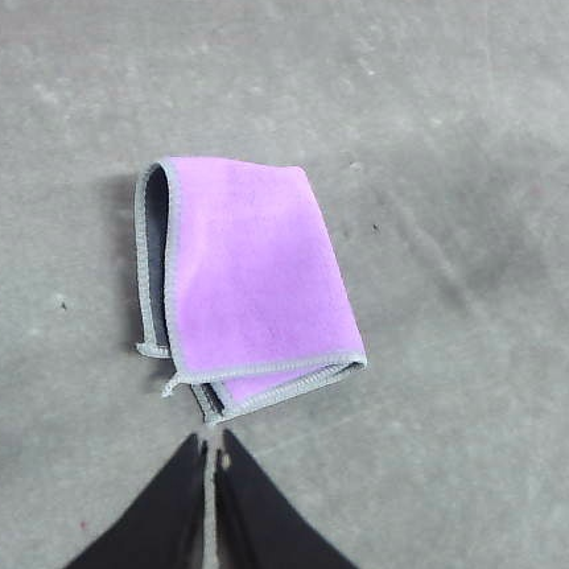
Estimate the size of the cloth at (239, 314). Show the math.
True size ≈ 14.2 cm
Edges: (190, 157), (268, 404)
Apparent size = sqrt((268 - 190)^2 + (404 - 157)^2) = 259 px
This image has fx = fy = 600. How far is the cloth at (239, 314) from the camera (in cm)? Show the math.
Distance = focal length * true size / apparent size = 600 * 14.2 / 259 = 32.9 cm
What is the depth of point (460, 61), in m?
0.508
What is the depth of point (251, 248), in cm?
35.6
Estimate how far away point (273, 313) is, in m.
0.348
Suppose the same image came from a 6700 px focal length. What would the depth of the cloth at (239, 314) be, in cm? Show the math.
Distance = focal length * true size / apparent size = 6700 * 14.2 / 259 = 367.3 cm
